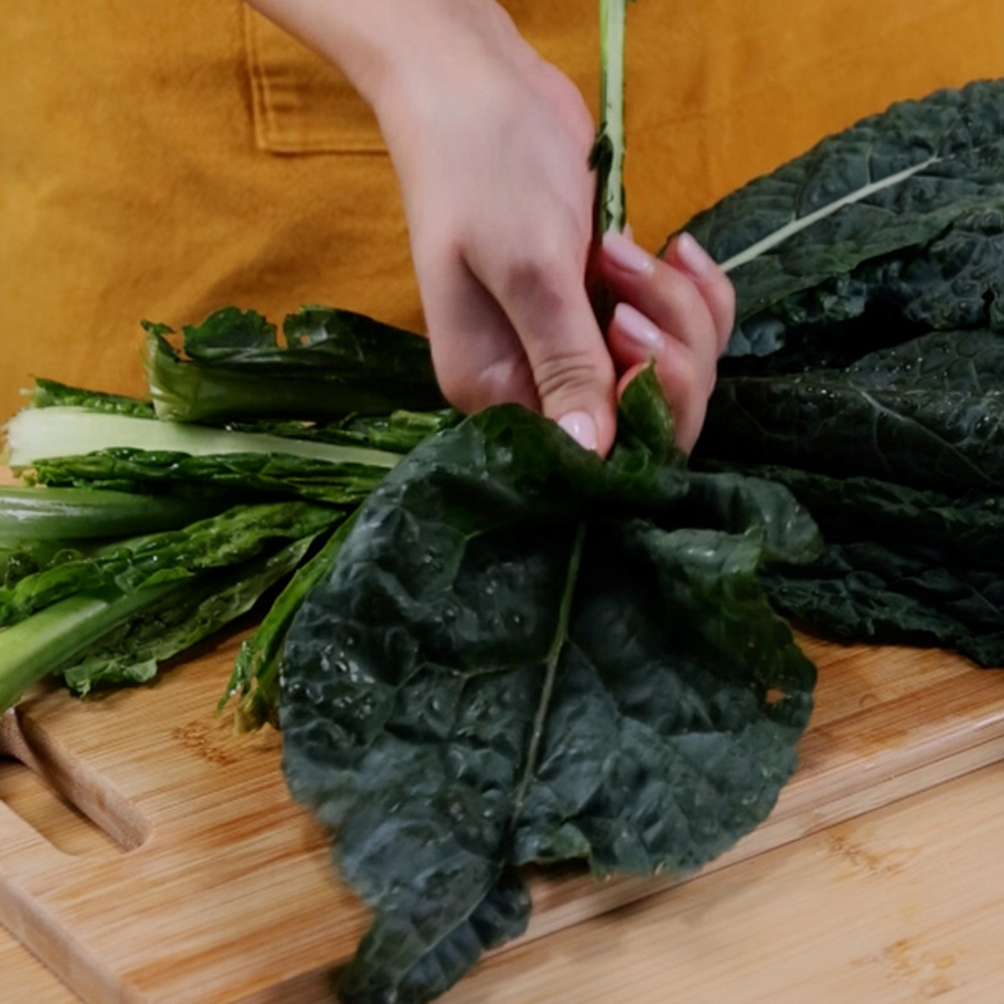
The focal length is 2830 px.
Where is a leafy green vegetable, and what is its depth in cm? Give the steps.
Pixel: (534, 679)
Edges: (342, 987), (711, 477)
Size in pixels = √((711 − 342)² + (987 − 477)²) = 629 px
Physical size ≈ 21.0 cm
Depth = focal length × physical size / size in pixels = 2830 × 21.0 / 629 = 94.5 cm
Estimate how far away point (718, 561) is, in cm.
93.9
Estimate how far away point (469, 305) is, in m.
1.009
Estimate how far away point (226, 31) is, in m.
1.326
